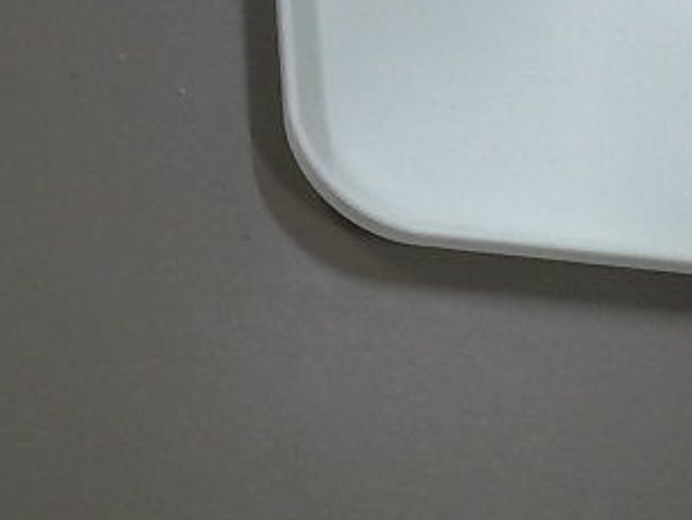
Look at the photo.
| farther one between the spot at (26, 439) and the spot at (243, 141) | spot at (243, 141) |
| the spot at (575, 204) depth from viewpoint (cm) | 31.0 |
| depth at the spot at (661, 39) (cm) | 35.9 |
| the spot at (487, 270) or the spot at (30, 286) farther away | spot at (487, 270) |
